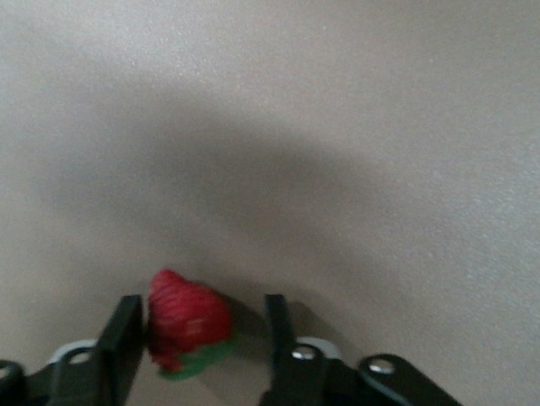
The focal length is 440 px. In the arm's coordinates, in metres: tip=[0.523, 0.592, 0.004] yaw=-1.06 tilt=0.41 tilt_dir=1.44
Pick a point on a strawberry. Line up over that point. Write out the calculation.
Strawberry: at (186, 321)
Going straight down, the gripper lands at: (202, 319)
Error right in the picture ≈ 0.004 m
Error up in the picture ≈ 0.005 m
Picture right, in the arm's axes = (cos(yaw), sin(yaw)) = (cos(-1.06), sin(-1.06)) = (0.489, -0.872)
Picture up, in the arm's axes = (-sin(yaw), cos(yaw)) = (0.872, 0.489)
Move = error right * picture right + error up * picture up = 0.004 * (0.489, -0.872) + 0.005 * (0.872, 0.489) = (0.006, -0.001) m
Goal = tip + move = (0.523, 0.592) + (0.006, -0.001) = (0.529, 0.591) m
Length of the move = sqrt(0.006^2 + (-0.001)^2) = 0.006 m
Lined up before the move (within 0.02 m)? 0.006 < 0.02, so yes
